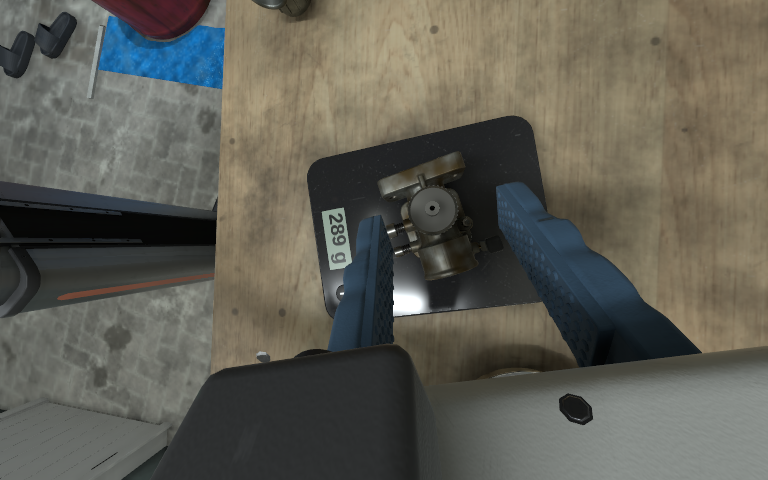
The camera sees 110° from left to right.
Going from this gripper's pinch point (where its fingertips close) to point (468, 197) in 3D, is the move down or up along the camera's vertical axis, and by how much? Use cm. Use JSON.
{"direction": "up", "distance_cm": 3.5}

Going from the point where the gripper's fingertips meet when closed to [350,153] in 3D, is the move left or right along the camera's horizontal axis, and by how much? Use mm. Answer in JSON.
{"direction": "left", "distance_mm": 36}

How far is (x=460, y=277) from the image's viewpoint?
25.2cm

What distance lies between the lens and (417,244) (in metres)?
0.213

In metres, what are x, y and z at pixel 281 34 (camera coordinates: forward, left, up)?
(0.309, 0.116, 0.233)

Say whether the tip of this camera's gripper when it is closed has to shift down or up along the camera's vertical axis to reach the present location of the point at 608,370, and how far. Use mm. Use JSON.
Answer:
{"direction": "down", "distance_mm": 26}

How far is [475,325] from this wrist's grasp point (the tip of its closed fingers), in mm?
179

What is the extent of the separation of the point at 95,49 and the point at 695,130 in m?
2.448

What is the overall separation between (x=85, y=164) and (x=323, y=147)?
2.047m

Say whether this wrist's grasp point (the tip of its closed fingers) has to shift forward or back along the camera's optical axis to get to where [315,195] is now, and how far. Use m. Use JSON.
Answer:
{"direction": "forward", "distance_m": 0.143}

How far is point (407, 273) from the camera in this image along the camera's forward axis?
261 millimetres

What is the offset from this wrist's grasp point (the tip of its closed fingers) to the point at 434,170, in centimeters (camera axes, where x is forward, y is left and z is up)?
(5.0, -3.2, 4.3)

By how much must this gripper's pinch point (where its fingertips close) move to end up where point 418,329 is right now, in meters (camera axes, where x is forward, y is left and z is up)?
(0.140, -0.033, -0.095)

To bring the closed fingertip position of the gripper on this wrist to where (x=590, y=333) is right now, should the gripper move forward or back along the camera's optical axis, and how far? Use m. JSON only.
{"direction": "back", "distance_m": 0.072}

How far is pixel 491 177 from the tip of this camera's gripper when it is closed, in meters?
0.155

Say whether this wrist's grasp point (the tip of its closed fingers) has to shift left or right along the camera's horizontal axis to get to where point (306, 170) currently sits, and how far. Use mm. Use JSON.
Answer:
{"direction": "left", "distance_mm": 88}

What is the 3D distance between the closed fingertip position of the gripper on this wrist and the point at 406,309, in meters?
0.144

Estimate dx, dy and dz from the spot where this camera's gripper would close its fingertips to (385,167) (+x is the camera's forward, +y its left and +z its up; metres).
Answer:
(0.130, 0.001, 0.067)

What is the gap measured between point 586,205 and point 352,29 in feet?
0.971

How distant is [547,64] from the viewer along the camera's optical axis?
0.256m
